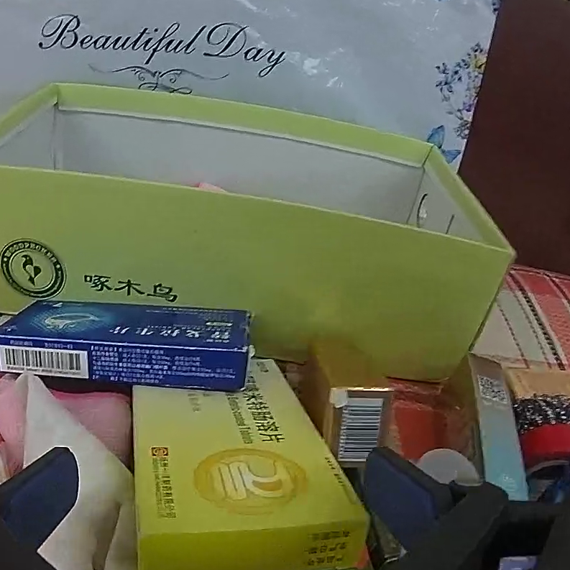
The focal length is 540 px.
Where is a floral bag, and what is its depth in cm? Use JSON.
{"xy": [176, 26], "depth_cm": 32.6}
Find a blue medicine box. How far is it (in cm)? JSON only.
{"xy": [122, 344], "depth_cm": 20.9}
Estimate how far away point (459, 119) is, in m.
0.362
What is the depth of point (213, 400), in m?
0.203
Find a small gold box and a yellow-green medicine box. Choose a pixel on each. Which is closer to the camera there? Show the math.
Small gold box: at (353, 411), depth: about 18.2 cm
Yellow-green medicine box: at (240, 478), depth: about 15.6 cm
Compare the depths: 15.6 < 18.2
Answer: yellow-green medicine box
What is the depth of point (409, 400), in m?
0.269
